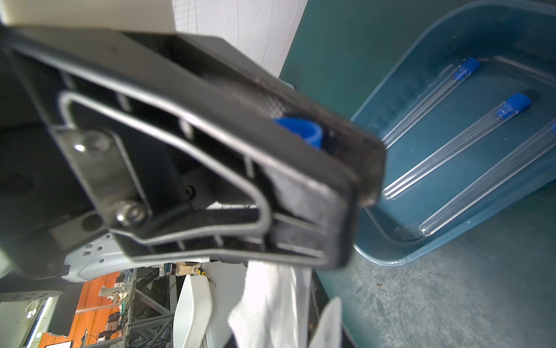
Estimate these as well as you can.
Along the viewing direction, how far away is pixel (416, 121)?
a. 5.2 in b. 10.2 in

b

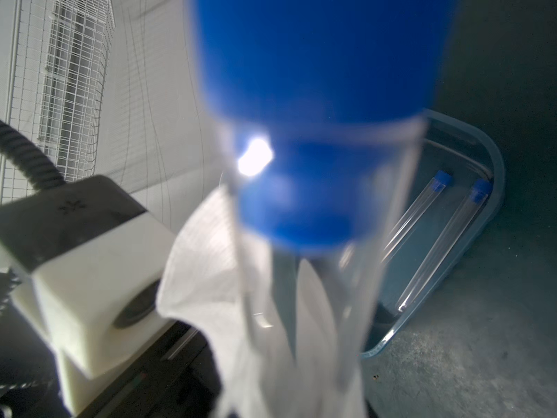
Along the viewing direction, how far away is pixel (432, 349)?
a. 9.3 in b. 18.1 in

a

